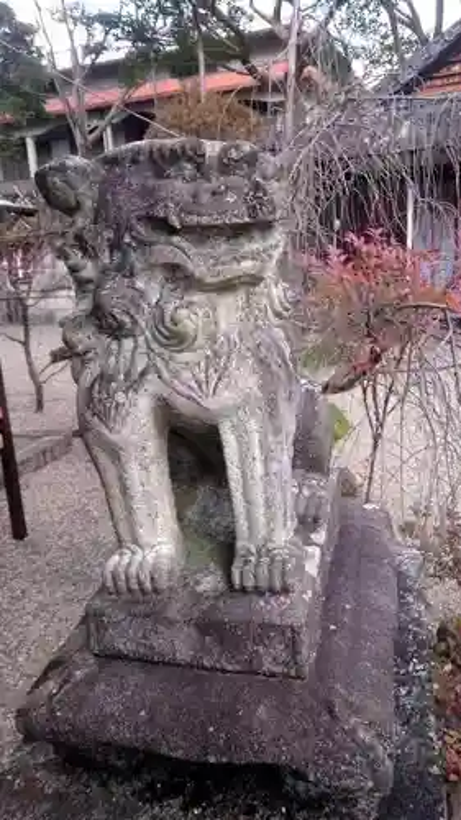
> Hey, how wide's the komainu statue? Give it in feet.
approximately 1.2 feet
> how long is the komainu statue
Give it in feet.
approximately 2.6 feet
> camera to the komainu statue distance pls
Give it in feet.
approximately 5.7 feet
